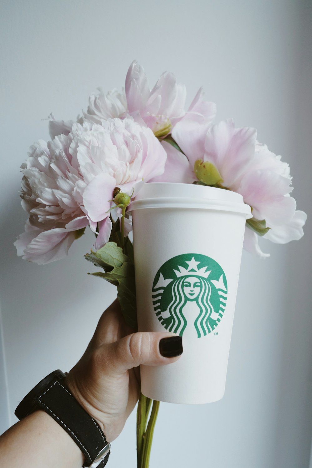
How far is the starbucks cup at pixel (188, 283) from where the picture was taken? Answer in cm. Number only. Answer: 32.7
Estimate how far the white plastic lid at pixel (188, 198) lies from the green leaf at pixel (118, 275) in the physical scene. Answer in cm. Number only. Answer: 8.3
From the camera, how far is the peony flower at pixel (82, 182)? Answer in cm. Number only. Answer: 30.7
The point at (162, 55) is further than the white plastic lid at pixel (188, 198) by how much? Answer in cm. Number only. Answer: 18.6
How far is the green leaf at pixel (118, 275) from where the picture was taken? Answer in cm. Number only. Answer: 34.9
